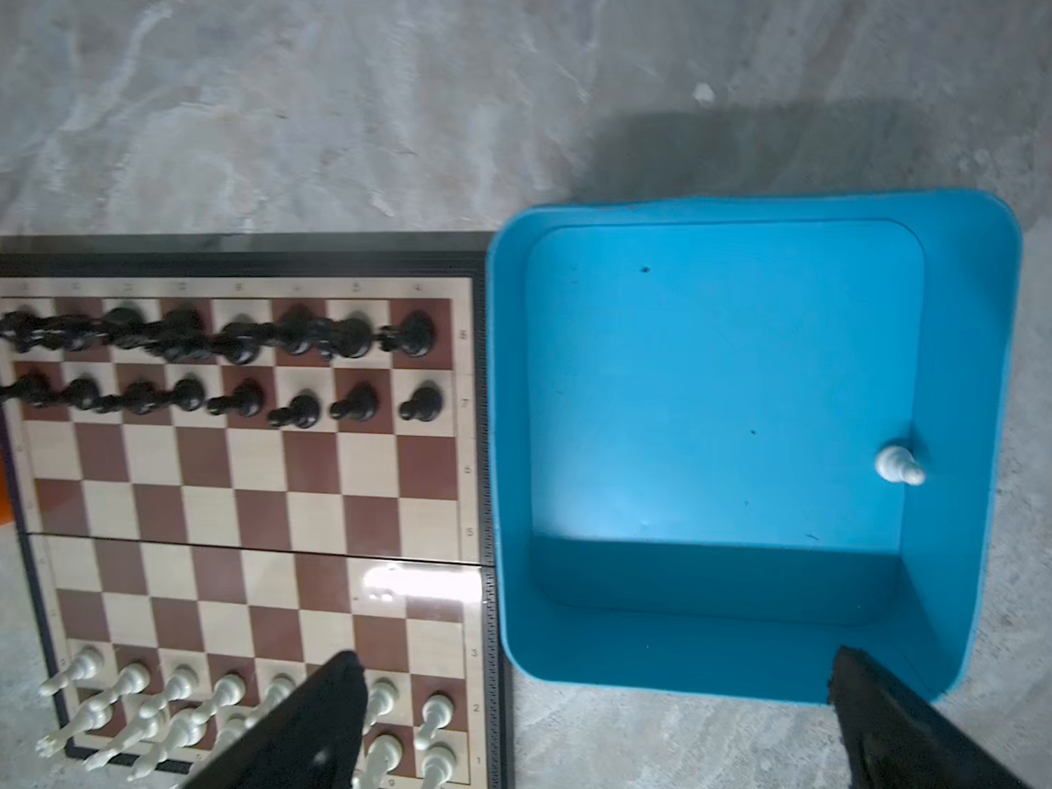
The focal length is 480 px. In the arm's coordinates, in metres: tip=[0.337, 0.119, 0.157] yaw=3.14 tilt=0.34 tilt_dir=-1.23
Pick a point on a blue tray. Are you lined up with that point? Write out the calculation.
Blue tray: at (719, 344)
Going straight down, the gripper lands at: (625, 469)
Gap right in the image ≈ 0.045 m
Gap up in the image ≈ 0.059 m
Image right, in the arm's axes = (cos(yaw), sin(yaw)) = (cos(3.14), sin(3.14)) = (-1.000, 0.002)
Image up, in the arm's axes = (-sin(yaw), cos(yaw)) = (-0.002, -1.000)
Move = gap right × image right + gap up × image up = 0.045 × (-1.000, 0.002) + 0.059 × (-0.002, -1.000) = (-0.045, -0.059) m
New position = tip + move = (0.337, 0.119) + (-0.045, -0.059) = (0.292, 0.060) m
Distance to move = √((-0.045)² + (-0.059)²) = 0.074 m
Lined up (within 0.02 m)? 0.074 ≥ 0.02, so no
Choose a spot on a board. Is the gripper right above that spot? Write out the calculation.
Board: at (228, 545)
Going straight down, the gripper lands at: (625, 469)
Gap right in the image ≈ -0.215 m
Gap up in the image ≈ -0.043 m
Image right, in the arm's axes = (cos(yaw), sin(yaw)) = (cos(3.14), sin(3.14)) = (-1.000, 0.002)
Image up, in the arm's axes = (-sin(yaw), cos(yaw)) = (-0.002, -1.000)
Move = gap right × image right + gap up × image up = -0.215 × (-1.000, 0.002) + (-0.043) × (-0.002, -1.000) = (0.215, 0.043) m
New position = tip + move = (0.337, 0.119) + (0.215, 0.043) = (0.552, 0.162) m
Distance to move = √(0.215² + 0.043²) = 0.219 m
Lined up (within 0.02 m)? 0.219 ≥ 0.02, so no
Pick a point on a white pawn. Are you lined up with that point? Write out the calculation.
White pawn: at (83, 665)
Going straight down, the gripper lands at: (625, 469)
Gap right in the image ≈ -0.311 m
Gap up in the image ≈ -0.113 m
Image right, in the arm's axes = (cos(yaw), sin(yaw)) = (cos(3.14), sin(3.14)) = (-1.000, 0.002)
Image up, in the arm's axes = (-sin(yaw), cos(yaw)) = (-0.002, -1.000)
Move = gap right × image right + gap up × image up = -0.311 × (-1.000, 0.002) + (-0.113) × (-0.002, -1.000) = (0.311, 0.112) m
New position = tip + move = (0.337, 0.119) + (0.311, 0.112) = (0.648, 0.231) m
Distance to move = √(0.311² + 0.112²) = 0.331 m
Lined up (within 0.02 m)? 0.331 ≥ 0.02, so no
